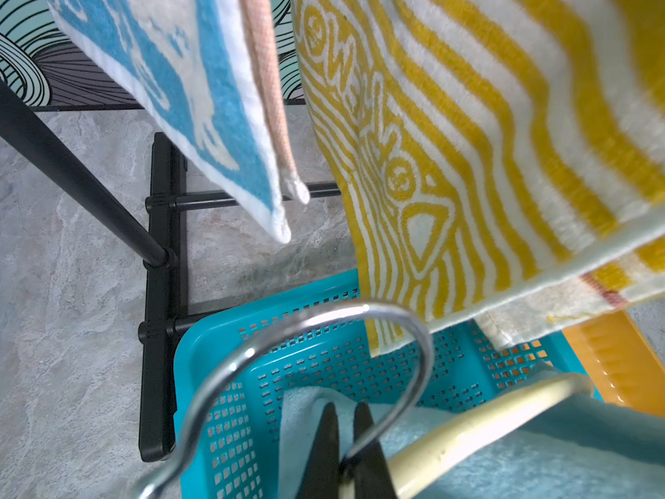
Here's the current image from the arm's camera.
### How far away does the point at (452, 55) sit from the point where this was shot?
11 centimetres

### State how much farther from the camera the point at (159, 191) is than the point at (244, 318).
12 centimetres

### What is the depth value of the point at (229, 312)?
25 centimetres

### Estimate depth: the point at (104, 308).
35 centimetres

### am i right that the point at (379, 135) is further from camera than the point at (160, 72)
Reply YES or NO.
YES

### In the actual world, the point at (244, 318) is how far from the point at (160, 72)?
19 centimetres

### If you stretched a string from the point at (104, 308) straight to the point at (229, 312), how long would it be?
20 centimetres

